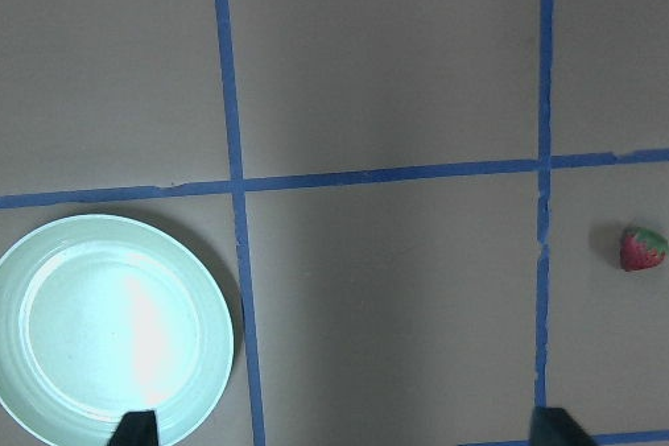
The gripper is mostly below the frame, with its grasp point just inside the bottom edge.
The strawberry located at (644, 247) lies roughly 0.401 m from the fingertips.
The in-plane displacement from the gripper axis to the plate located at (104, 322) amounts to 0.173 m to the left and 0.066 m down.
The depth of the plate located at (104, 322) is 0.492 m.
